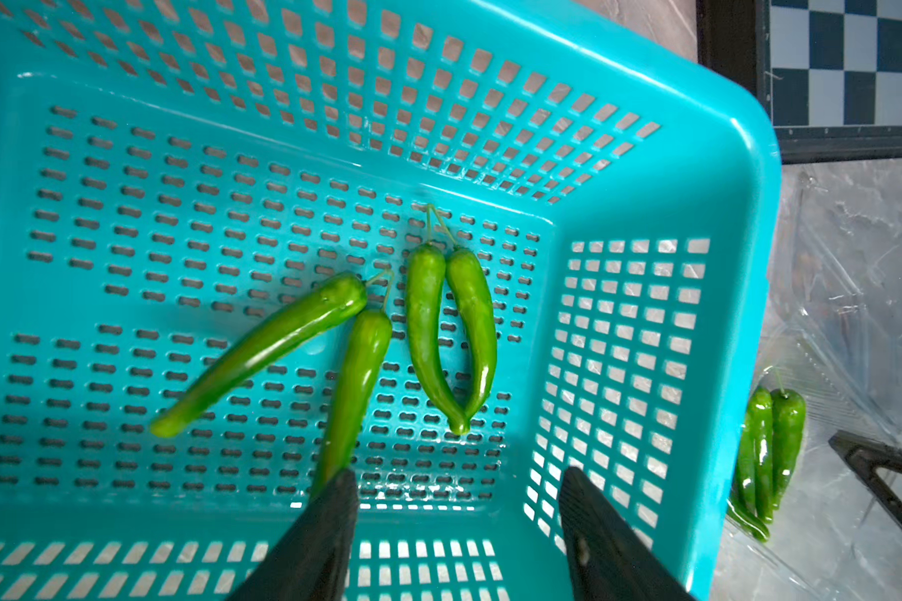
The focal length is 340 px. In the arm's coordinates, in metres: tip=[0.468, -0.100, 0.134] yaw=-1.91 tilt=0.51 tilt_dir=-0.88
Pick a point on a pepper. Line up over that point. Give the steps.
Pepper: at (336, 301)
Spot straight below the gripper: (410, 377)
Error right in the picture ≈ -0.040 m
Error up in the picture ≈ 0.045 m
Picture right, in the arm's axes = (cos(yaw), sin(yaw)) = (cos(-1.91), sin(-1.91)) = (-0.333, -0.943)
Picture up, in the arm's axes = (-sin(yaw), cos(yaw)) = (0.943, -0.333)
Move = error right · picture right + error up · picture up = -0.040 · (-0.333, -0.943) + 0.045 · (0.943, -0.333) = (0.056, 0.023) m
Goal = tip + move = (0.468, -0.100) + (0.056, 0.023) = (0.524, -0.077) m
Length of the move = √(0.056² + 0.023²) = 0.061 m
Lined up to begin with (within 0.02 m)? 0.061 ≥ 0.02, so no
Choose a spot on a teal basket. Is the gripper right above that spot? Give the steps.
Teal basket: at (229, 146)
Spot straight below the gripper: (410, 377)
Error right in the picture ≈ -0.092 m
Error up in the picture ≈ 0.119 m
Picture right, in the arm's axes = (cos(yaw), sin(yaw)) = (cos(-1.91), sin(-1.91)) = (-0.333, -0.943)
Picture up, in the arm's axes = (-sin(yaw), cos(yaw)) = (0.943, -0.333)
Move = error right · picture right + error up · picture up = -0.092 · (-0.333, -0.943) + 0.119 · (0.943, -0.333) = (0.143, 0.047) m
Goal = tip + move = (0.468, -0.100) + (0.143, 0.047) = (0.611, -0.053) m
Length of the move = √(0.143² + 0.047²) = 0.151 m
Lined up (within 0.02 m)? 0.151 ≥ 0.02, so no
